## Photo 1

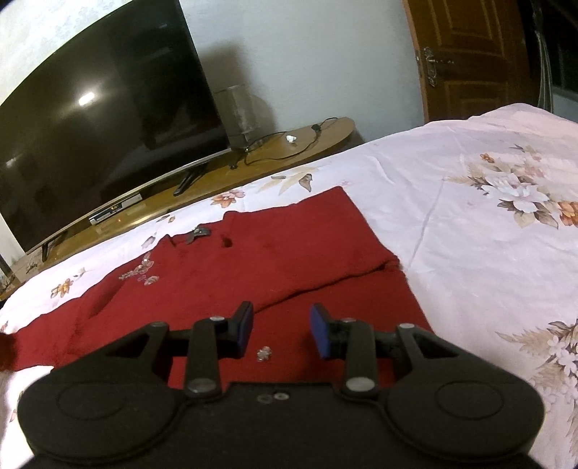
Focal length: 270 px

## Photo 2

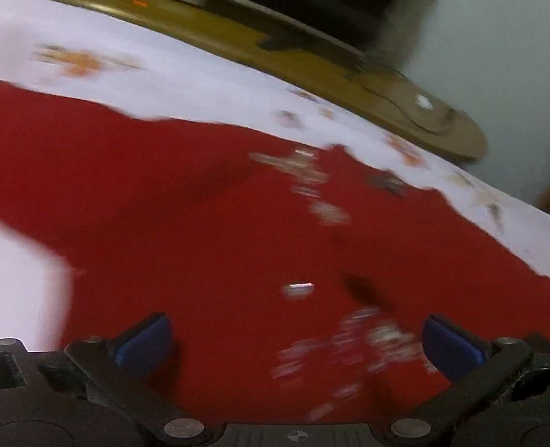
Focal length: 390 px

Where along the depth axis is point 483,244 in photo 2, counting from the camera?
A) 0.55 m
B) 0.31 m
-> B
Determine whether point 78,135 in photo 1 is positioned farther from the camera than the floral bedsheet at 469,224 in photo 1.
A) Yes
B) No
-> A
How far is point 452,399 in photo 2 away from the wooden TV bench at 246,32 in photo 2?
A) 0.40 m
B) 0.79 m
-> B
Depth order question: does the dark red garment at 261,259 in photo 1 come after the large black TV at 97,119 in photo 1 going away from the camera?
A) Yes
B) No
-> B
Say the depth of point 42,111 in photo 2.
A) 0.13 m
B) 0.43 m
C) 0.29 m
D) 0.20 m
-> D
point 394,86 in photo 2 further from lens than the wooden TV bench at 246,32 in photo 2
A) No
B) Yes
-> B
